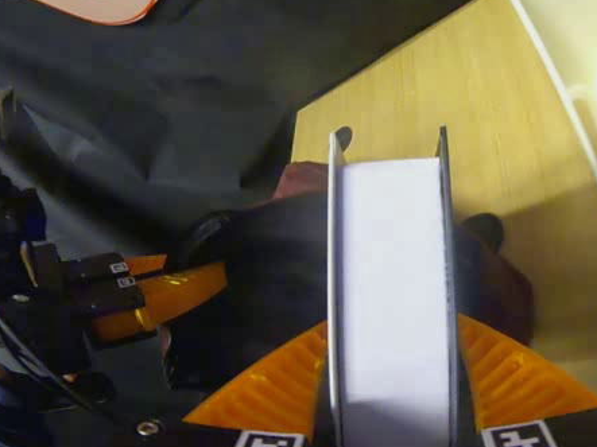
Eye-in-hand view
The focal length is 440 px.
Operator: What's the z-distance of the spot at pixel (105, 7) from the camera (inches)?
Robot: 20.1 inches
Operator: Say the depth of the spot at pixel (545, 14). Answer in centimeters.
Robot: 26.2 centimeters
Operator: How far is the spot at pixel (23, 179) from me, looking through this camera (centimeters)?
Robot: 63.2 centimeters
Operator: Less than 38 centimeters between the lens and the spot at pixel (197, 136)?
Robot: no
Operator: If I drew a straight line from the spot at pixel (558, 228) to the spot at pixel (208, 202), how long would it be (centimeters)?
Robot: 59.8 centimeters
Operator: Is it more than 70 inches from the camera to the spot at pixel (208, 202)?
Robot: no
